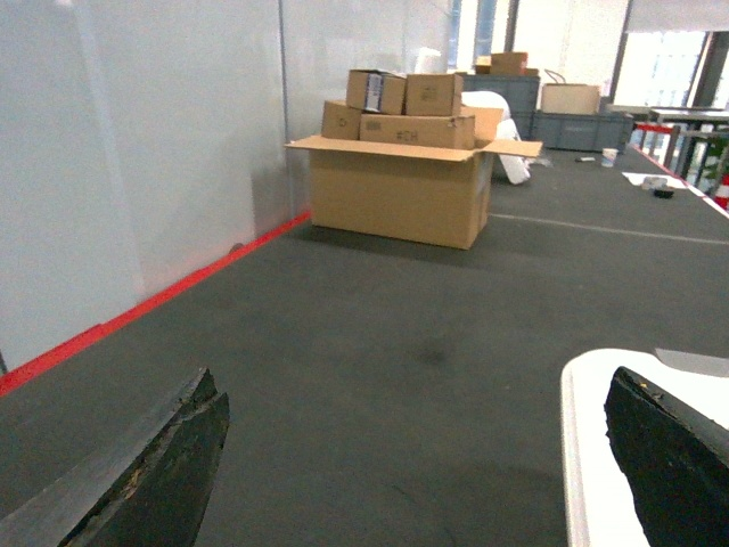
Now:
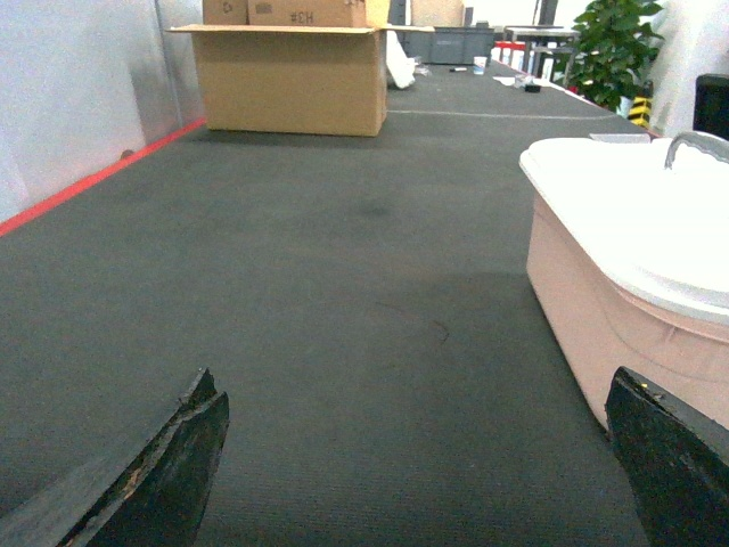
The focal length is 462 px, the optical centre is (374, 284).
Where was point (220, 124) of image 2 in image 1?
[324, 222]
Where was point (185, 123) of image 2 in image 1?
[296, 215]
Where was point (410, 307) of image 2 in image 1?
[426, 501]
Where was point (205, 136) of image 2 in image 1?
[307, 233]
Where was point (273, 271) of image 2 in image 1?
[310, 421]
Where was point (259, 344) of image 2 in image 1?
[265, 518]
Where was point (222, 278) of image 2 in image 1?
[262, 421]
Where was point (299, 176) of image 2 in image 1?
[375, 295]
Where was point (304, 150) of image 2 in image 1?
[391, 261]
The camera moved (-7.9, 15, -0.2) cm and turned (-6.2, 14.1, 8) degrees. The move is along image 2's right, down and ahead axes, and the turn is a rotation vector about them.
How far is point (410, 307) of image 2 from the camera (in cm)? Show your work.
In image 1: (426, 501)
Lens distortion: small
Without the rotation = (426, 501) rotated by (6.2, -14.1, -8) degrees = (337, 441)
Parallax in y = 441 - 307 = 134 px
Pixels from centre = 441 - 284 = 157 px
Depth = (focal length * move down - pixels from centre * move ahead) / parallax = (462 * 15 - 157 * (-0.2)) / 134 = (6930 - (-31.4)) / 134 = 6961.4 / 134 = 52.0 cm
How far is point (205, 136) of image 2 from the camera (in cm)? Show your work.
In image 1: (307, 233)
Lens distortion: small
Without the rotation = (307, 233) rotated by (6.2, -14.1, -8) degrees = (171, 195)
Parallax in y = 195 - 136 = 59 px
Pixels from centre = 195 - 284 = -89 px
Depth = (focal length * move down - pixels from centre * move ahead) / parallax = (462 * 15 - (-89) * (-0.2)) / 59 = (6930 - 17.8) / 59 = 6912.2 / 59 = 117.2 cm
